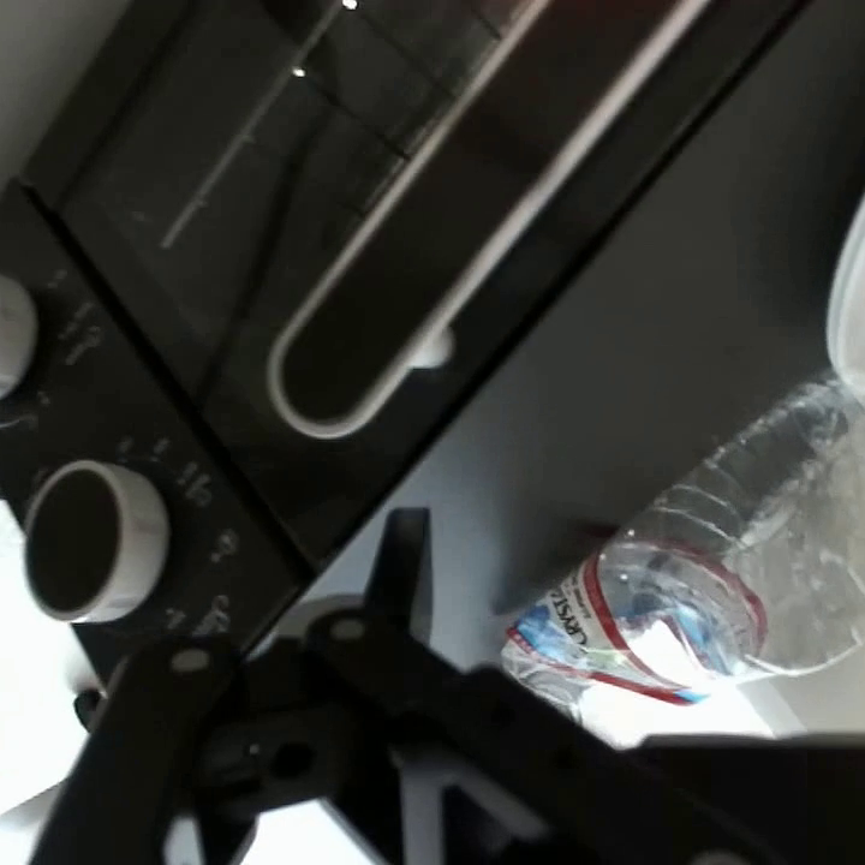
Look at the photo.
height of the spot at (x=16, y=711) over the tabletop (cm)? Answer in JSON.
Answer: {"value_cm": 0.0}
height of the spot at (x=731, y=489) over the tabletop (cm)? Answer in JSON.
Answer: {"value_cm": 22.9}
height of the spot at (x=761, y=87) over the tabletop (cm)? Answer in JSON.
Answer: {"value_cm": 21.2}
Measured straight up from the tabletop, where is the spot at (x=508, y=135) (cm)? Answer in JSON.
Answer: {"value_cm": 20.8}
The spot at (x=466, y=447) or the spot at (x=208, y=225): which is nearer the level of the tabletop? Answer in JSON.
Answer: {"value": "spot at (x=208, y=225)"}
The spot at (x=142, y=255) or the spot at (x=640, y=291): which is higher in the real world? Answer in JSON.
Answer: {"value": "spot at (x=640, y=291)"}
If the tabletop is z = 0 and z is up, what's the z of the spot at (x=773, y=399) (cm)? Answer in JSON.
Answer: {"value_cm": 21.9}
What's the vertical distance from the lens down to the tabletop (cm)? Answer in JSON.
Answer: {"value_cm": 33.1}
